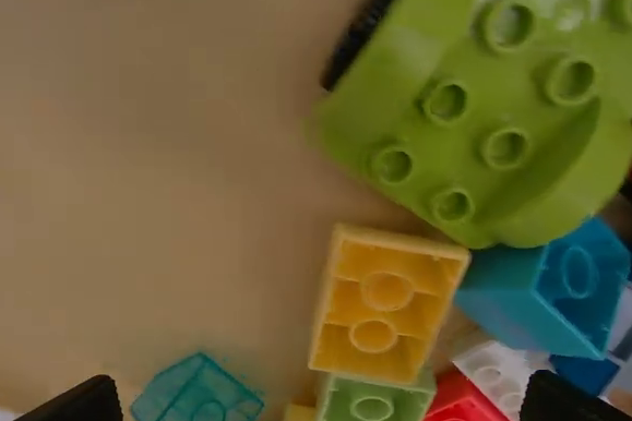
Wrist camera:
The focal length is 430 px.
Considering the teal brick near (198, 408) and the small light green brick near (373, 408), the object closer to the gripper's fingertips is the small light green brick.
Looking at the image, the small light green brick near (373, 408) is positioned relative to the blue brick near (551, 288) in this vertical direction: down.
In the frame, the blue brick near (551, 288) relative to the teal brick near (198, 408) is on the right.
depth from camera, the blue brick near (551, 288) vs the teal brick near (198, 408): closer
